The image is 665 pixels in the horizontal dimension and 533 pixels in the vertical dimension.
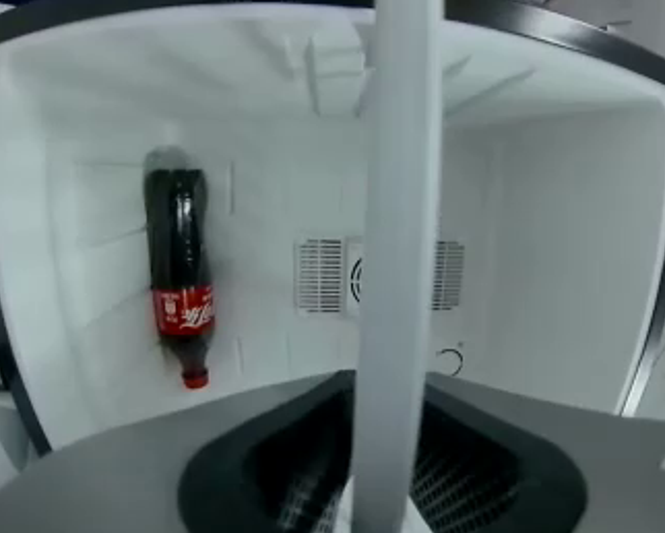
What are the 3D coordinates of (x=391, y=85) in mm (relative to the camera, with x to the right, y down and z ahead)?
(13, -42, 65)

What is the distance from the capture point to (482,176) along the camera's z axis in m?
0.33

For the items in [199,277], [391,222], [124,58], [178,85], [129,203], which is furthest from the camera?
[199,277]

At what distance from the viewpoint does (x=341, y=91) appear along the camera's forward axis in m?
0.21

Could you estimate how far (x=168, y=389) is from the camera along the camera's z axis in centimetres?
33.6

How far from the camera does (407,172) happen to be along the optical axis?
68 mm

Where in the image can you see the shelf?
(395, 73)

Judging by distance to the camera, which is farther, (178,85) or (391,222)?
(178,85)

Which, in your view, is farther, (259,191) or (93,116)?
(259,191)

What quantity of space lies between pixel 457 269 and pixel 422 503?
0.31 metres

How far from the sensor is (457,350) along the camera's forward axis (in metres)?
0.39

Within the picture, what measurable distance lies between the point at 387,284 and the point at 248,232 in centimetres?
29.2

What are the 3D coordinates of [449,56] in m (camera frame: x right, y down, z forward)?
(0.059, -0.109, 0.133)

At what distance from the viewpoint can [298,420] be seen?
81 mm

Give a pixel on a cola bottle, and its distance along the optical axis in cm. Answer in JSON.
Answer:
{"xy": [180, 267], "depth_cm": 29.6}

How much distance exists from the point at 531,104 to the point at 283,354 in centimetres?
37.0

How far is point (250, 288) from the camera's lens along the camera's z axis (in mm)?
362

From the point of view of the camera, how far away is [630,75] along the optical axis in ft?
0.36

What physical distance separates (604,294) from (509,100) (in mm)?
169
